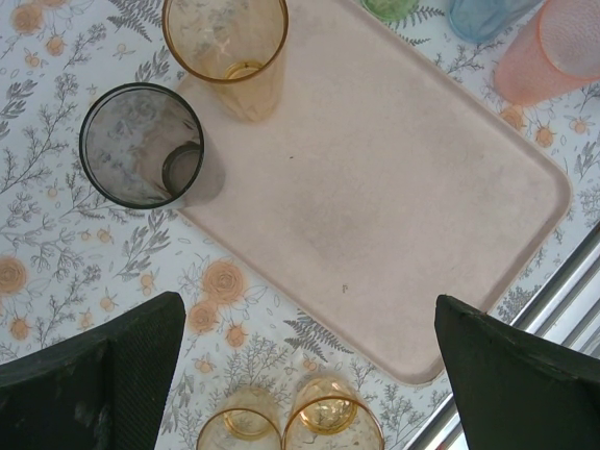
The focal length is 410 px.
Seen through the front of a slide of this image, which side holds the blue tumbler, right or left?

Right

If someone blew on the blue tumbler from the side facing away from the middle of the photo, which way would it drift in the image, left or right?

Left

